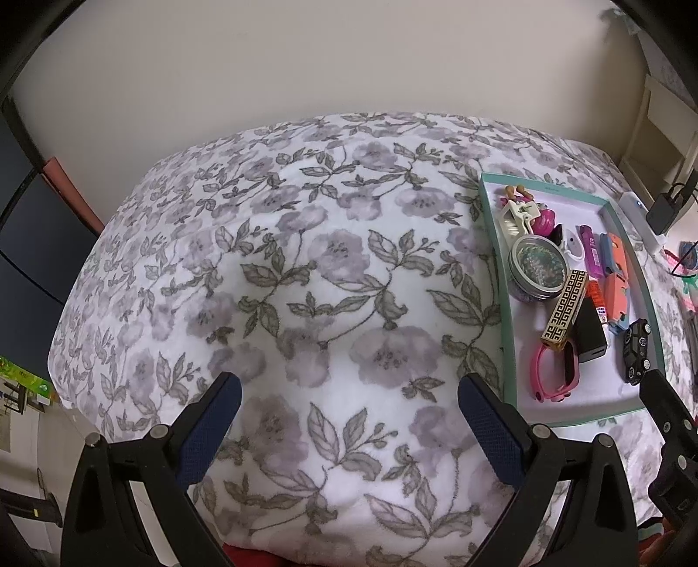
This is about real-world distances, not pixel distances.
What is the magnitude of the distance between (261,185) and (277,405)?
33.4cm

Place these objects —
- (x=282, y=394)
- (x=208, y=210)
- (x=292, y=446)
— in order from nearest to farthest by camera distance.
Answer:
(x=292, y=446), (x=282, y=394), (x=208, y=210)

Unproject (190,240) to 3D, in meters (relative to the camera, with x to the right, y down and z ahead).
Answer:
(-0.239, -0.090, 0.350)

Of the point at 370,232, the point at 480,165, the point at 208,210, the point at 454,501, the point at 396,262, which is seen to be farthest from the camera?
the point at 208,210

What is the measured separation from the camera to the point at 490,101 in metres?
0.381

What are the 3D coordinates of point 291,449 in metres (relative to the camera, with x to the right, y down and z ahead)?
(-0.049, 0.130, 0.205)

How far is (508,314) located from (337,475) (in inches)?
7.82

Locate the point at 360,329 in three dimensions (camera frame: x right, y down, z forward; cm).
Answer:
(1.2, 2.7, 24.9)

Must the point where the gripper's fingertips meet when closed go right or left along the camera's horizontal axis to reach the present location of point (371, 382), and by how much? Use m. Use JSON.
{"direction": "right", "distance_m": 0.020}

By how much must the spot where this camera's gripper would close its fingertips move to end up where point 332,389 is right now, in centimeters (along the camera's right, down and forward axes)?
(-1.4, 4.4, 9.6)

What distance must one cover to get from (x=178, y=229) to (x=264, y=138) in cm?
27.0

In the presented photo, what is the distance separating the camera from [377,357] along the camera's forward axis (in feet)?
0.767

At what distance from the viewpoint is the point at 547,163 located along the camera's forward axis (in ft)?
1.063

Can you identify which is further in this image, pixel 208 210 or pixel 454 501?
pixel 208 210

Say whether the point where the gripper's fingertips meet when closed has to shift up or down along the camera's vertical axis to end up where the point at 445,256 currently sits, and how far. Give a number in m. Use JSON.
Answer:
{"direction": "up", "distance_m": 0.081}

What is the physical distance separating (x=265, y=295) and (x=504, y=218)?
0.291 metres

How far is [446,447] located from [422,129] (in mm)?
484

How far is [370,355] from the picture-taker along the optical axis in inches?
9.27

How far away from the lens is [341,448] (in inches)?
7.88

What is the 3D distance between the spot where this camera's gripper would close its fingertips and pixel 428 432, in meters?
0.119

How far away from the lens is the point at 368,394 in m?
0.219

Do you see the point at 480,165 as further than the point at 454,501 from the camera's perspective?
Yes

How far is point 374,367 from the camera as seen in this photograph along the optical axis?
0.230 meters

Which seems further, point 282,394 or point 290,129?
point 290,129

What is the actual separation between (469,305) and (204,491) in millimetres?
324

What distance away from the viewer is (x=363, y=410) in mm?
213

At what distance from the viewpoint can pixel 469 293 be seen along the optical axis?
0.247 m
